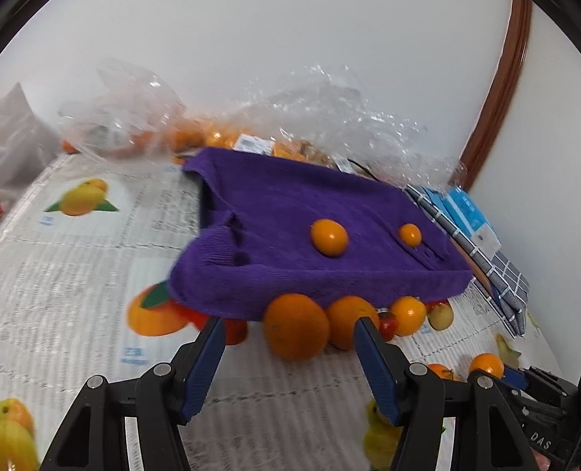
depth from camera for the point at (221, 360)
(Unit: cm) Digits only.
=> 12.8
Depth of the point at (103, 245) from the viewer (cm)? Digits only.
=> 16.1
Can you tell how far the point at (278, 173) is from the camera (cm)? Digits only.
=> 32.2
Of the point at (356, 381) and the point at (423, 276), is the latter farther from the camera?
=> yes
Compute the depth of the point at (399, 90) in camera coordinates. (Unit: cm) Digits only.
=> 46.3
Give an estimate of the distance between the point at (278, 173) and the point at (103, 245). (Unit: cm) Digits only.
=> 22.9
